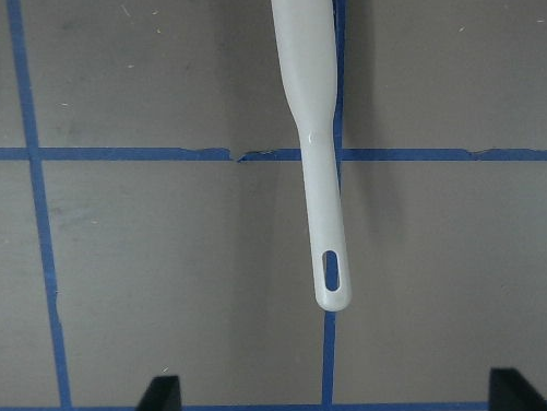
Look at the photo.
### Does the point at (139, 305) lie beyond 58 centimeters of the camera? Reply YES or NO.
NO

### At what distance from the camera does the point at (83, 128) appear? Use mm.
397 millimeters or so.

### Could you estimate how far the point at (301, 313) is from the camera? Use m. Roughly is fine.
Its depth is about 0.44 meters.

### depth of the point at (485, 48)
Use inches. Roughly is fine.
About 15 inches from the camera.

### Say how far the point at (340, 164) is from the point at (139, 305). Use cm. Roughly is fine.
~21 centimeters

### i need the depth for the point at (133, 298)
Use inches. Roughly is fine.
I'd say 17 inches.

